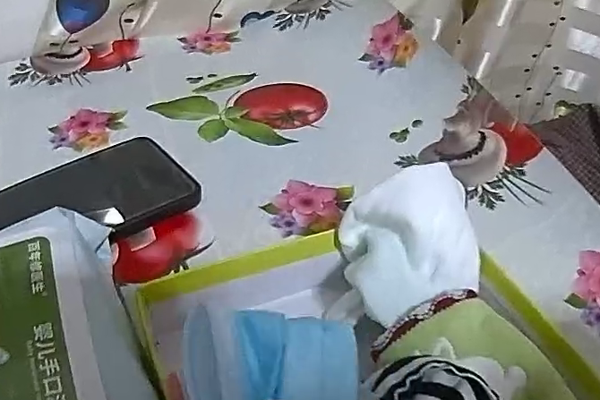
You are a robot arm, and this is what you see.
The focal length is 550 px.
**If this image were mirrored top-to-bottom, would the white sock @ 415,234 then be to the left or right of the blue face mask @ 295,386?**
right

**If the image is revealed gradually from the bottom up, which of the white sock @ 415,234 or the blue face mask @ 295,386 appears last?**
the white sock

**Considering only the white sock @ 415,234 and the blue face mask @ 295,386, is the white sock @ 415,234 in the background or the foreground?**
the background

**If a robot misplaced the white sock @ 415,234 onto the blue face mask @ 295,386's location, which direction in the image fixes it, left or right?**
right

